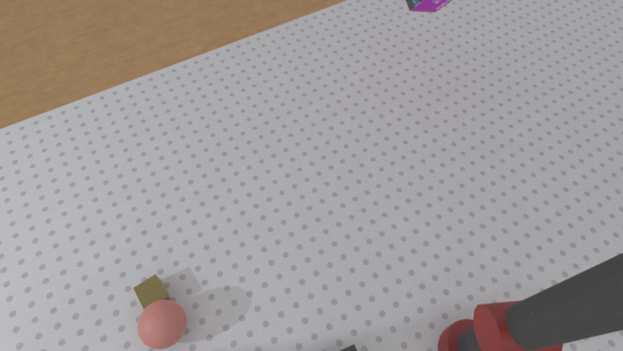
At what distance from the camera does the ball at (162, 324) appear (cm)? Answer in a sentence. -> The depth is 49.5cm.
Identify whichever of the spot at (133, 283) and the spot at (462, 63) lies farther from the camera. Answer in a sentence. -> The spot at (462, 63) is more distant.
By what amount is the spot at (12, 106) deeper than the spot at (341, 6) (cm)? Tell me briefly. -> Around 106.0cm deeper.
which is deeper the spot at (37, 255) or the spot at (56, 72)
Tell me briefly. -> Farther: the spot at (56, 72)
How far is the block at (151, 291) from where the picture was taken (cm)? Tell me briefly. -> Looks like 55.0cm.
Tell me the distance between the camera and the spot at (571, 306). Report lengths in cm. Tell me briefly. -> 29.1cm, roughly.
